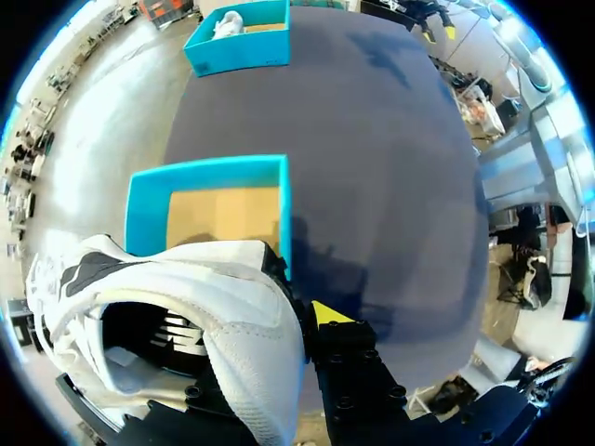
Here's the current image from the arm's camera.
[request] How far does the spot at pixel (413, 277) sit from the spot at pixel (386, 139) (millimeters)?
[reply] 345 mm
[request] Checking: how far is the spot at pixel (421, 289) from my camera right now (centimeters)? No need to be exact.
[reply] 39 cm
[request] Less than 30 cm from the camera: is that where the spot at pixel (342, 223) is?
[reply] no
